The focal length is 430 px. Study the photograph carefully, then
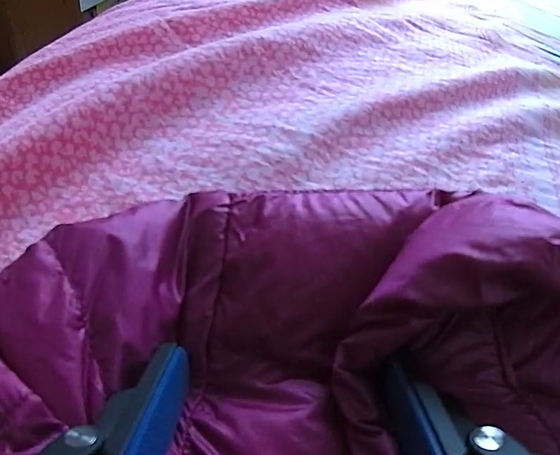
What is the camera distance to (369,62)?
22.3 centimetres

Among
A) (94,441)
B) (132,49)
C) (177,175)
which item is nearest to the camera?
(94,441)

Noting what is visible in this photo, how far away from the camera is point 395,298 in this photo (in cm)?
9.2

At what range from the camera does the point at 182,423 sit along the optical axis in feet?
0.312

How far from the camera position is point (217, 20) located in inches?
9.00

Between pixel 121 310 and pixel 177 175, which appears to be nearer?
pixel 121 310

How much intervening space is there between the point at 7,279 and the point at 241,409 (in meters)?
0.066

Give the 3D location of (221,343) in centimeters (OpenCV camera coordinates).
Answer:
(-1.5, 2.9, 10.5)

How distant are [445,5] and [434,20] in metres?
0.082

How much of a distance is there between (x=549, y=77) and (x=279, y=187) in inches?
9.87

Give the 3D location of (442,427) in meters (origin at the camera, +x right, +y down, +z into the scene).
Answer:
(0.032, 0.040, 0.075)

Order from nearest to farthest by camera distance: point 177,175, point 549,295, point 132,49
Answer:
point 549,295
point 177,175
point 132,49

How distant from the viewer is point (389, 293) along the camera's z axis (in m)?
0.093

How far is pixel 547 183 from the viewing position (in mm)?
175

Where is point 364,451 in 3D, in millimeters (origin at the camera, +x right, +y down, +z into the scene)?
(20, 52, 89)

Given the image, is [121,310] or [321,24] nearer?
[121,310]

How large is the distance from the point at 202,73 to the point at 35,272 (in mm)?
123

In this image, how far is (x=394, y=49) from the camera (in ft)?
0.787

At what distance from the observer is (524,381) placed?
0.295 ft

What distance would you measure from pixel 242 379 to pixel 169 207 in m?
0.050

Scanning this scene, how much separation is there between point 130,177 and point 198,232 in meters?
0.052

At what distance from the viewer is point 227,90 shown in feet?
0.594
